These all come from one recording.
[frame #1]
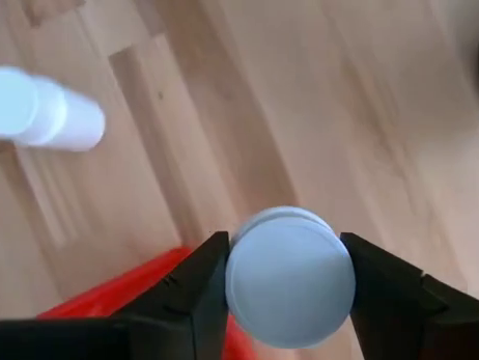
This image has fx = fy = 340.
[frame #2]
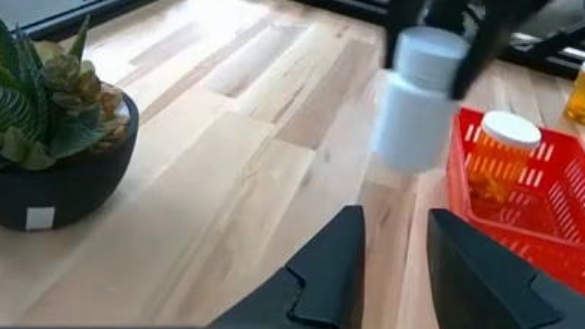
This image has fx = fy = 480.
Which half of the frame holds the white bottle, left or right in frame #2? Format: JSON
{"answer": "right"}

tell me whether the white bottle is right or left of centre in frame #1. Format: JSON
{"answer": "left"}

